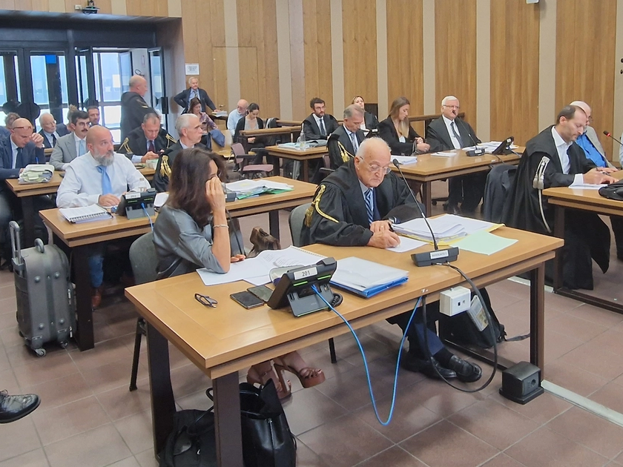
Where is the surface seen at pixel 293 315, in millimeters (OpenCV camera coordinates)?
(-57, 253, 2012)

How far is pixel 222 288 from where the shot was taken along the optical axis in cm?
230

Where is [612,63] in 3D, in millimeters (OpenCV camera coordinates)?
(3760, -2128, 8042)

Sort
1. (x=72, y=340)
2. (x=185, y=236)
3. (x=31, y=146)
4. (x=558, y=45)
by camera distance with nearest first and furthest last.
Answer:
(x=185, y=236), (x=72, y=340), (x=31, y=146), (x=558, y=45)

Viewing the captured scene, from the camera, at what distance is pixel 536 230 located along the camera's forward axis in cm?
428

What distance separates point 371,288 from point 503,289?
234cm

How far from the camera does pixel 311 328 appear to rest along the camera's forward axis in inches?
77.2

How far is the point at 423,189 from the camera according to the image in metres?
5.09

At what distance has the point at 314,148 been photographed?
679 centimetres

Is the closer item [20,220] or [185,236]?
[185,236]

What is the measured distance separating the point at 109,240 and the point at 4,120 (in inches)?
272

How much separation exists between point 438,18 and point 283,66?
2.87m

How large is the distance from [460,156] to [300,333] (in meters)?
4.25

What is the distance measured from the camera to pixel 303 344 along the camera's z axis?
1977mm

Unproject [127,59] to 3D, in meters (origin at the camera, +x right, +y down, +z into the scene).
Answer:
(-3.09, -2.93, 10.66)

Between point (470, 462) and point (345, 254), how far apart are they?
2.97ft

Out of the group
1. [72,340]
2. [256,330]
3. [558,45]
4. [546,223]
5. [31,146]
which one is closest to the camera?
[256,330]

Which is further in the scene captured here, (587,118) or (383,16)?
(383,16)

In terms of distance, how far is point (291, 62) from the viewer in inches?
446

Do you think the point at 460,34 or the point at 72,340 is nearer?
the point at 72,340

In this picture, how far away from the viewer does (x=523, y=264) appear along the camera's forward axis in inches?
105

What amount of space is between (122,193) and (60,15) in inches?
249

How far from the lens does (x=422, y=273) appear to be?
2.40 metres
